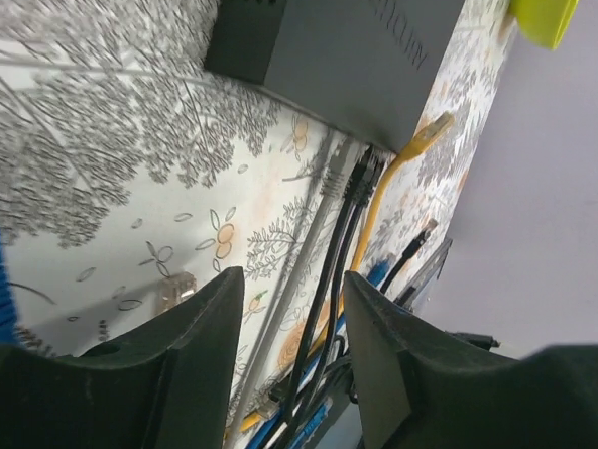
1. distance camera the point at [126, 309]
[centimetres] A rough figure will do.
About 14 centimetres.
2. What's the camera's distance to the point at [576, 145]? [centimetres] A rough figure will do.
58 centimetres from the camera.
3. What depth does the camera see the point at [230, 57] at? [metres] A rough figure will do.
Somewhere near 0.12 metres.
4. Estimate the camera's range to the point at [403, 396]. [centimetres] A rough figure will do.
6 centimetres, roughly.
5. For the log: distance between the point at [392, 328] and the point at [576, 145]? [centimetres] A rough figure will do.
About 64 centimetres.
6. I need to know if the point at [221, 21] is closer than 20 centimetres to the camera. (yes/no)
yes
